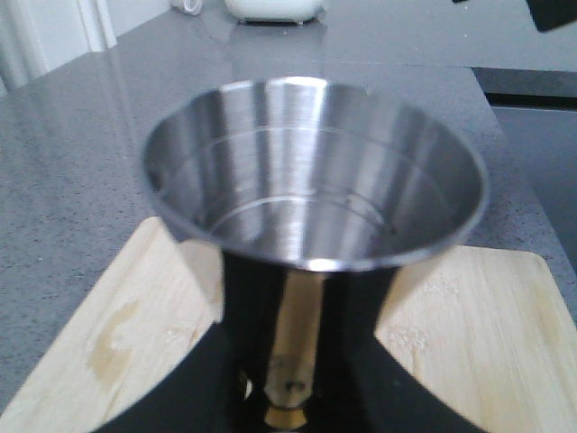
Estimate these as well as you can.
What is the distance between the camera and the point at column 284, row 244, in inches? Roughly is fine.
Approximately 4 in
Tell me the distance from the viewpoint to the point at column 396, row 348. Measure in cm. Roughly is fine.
Approximately 23 cm
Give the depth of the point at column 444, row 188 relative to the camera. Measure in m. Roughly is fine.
Approximately 0.08 m
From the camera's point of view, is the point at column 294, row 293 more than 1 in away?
Yep
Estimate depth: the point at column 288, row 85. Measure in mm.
Approximately 94 mm
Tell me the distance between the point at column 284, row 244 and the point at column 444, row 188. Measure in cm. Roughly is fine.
Approximately 3 cm
